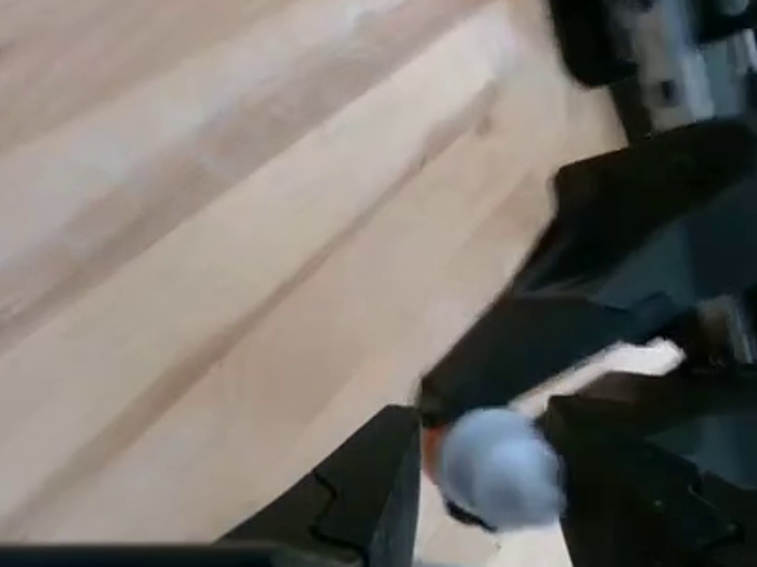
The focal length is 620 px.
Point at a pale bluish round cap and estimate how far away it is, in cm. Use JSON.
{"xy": [501, 467], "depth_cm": 9.1}
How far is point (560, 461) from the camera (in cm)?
9.4
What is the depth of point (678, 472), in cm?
7.3
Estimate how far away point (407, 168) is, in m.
0.303
